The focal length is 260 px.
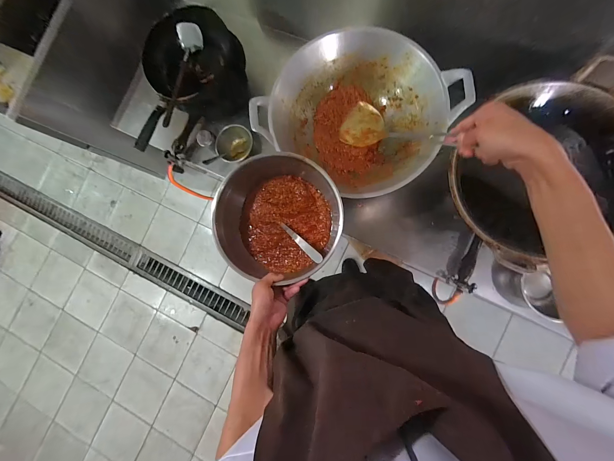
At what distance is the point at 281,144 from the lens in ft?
2.158

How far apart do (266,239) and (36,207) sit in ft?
7.231

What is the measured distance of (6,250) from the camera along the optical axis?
1786 millimetres

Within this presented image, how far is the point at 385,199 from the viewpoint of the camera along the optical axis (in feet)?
2.804

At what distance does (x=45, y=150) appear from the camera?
172.4cm

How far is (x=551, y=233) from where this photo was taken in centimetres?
32.1

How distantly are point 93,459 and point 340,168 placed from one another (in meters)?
2.511

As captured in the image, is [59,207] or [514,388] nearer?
[514,388]

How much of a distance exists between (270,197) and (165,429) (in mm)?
1852

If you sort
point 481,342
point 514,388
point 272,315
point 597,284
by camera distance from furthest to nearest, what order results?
point 481,342
point 272,315
point 597,284
point 514,388

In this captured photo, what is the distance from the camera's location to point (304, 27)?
0.960 m

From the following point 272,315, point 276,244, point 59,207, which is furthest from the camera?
point 59,207

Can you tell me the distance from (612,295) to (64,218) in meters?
2.504

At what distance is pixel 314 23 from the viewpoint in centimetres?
94.8

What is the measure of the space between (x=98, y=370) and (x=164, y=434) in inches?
23.13

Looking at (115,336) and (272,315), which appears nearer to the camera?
(272,315)

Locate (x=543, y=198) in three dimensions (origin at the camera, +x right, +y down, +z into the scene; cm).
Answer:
(28.9, -3.9, 31.5)

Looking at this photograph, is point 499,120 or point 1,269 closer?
point 499,120

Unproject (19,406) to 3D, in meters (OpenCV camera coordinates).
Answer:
(-1.888, 1.153, 1.693)

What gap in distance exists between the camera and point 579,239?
0.293 m

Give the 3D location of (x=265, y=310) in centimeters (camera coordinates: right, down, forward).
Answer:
(-7.4, 14.1, 45.4)

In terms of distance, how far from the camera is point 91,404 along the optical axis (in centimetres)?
169.0

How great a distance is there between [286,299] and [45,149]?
2208 millimetres
